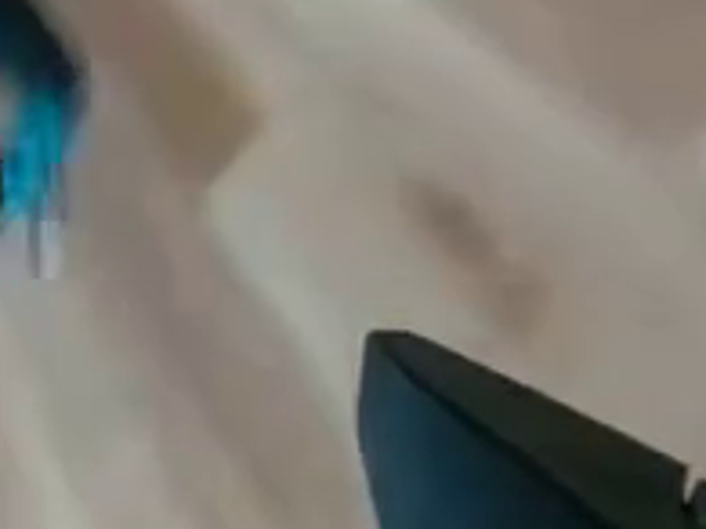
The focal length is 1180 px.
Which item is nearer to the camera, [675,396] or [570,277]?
[675,396]

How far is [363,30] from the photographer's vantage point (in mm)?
332

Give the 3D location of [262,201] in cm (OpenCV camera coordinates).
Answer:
(-2.6, -1.8, 33.8)

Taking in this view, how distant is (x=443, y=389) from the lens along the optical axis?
97 mm

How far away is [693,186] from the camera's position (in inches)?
10.33

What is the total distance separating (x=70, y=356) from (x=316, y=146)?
10.8cm

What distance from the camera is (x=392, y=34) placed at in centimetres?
32.5

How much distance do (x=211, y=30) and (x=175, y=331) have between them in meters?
0.099

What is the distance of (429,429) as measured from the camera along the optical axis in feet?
0.317

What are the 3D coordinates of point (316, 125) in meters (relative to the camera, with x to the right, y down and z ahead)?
(-0.011, -0.039, 0.333)

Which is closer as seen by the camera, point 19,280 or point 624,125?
point 624,125

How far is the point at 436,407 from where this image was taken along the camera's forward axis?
9.5 cm

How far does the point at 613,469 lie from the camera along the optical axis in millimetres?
85

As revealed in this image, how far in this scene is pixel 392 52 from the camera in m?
0.323

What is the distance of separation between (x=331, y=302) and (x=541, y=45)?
0.081 m

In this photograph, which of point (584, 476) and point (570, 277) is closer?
point (584, 476)

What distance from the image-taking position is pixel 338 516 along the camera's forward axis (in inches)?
11.49

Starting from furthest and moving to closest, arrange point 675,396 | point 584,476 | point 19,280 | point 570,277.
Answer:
point 19,280, point 570,277, point 675,396, point 584,476

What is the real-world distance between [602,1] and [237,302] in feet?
0.402

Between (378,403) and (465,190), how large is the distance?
0.192m

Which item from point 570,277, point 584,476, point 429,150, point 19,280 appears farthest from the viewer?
point 19,280

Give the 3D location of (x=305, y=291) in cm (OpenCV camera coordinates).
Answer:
(-1.4, 0.7, 31.8)

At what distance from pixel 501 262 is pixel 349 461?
0.197ft
